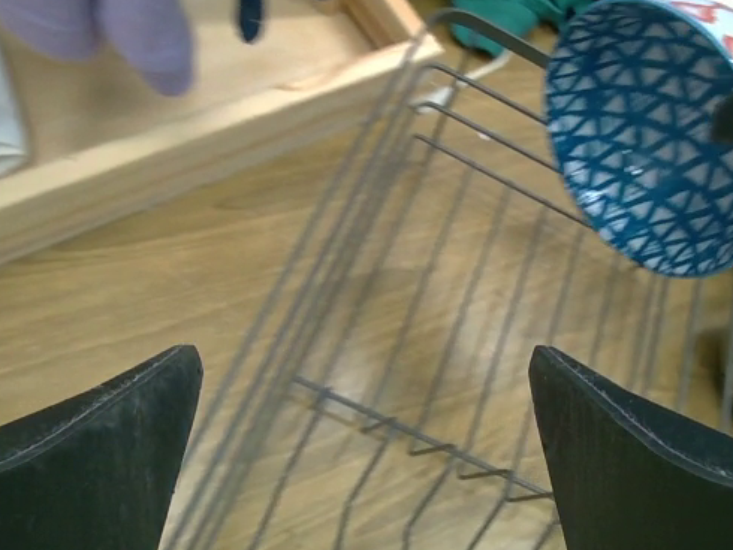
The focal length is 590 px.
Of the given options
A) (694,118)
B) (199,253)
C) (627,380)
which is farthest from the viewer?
(627,380)

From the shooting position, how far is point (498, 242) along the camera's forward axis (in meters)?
0.417

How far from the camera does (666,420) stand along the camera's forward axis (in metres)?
0.092

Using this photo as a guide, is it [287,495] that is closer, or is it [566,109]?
[566,109]

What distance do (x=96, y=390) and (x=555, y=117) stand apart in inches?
9.22

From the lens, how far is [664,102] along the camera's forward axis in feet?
0.829

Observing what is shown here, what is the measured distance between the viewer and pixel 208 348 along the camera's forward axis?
13.47 inches

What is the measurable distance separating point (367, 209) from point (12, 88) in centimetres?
22.6

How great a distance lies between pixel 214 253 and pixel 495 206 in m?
0.202

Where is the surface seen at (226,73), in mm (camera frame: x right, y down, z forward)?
(-98, -141, 415)

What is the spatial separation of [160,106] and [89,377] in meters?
0.182

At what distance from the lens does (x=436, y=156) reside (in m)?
0.435

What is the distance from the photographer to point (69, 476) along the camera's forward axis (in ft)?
0.300

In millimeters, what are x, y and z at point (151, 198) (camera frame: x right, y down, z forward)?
(-130, -47, 362)

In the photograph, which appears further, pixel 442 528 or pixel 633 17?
pixel 442 528

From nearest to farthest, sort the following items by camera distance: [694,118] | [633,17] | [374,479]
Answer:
[633,17]
[694,118]
[374,479]

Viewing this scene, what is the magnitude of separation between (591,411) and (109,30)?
0.798ft

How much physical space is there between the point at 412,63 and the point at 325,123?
2.81 inches

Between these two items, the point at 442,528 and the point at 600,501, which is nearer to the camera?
the point at 600,501

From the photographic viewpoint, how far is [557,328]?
400mm

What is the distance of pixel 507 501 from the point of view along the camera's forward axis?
344mm

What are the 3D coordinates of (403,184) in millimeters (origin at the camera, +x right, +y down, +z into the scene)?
(26, -64, 418)

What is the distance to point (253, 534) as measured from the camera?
308 millimetres
